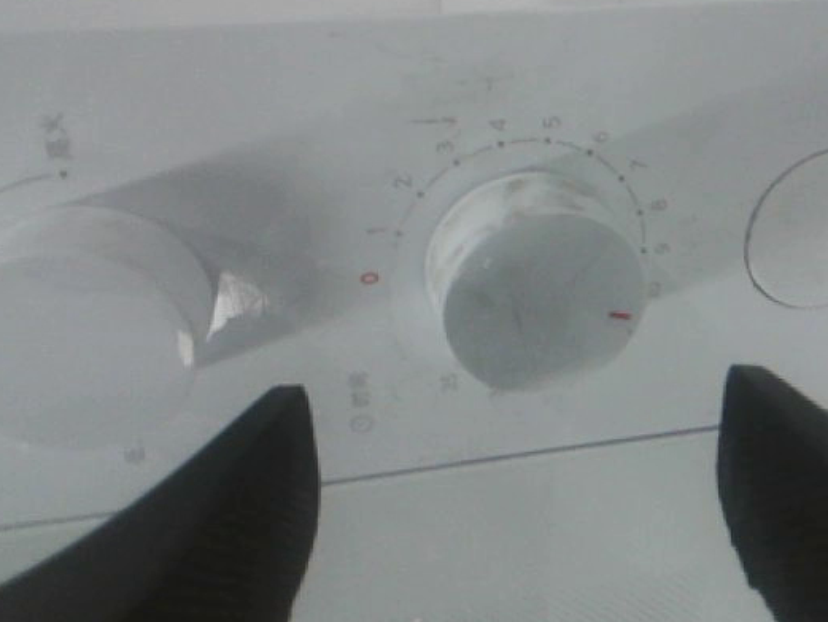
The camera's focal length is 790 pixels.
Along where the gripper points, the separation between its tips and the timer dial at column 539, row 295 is 2cm.
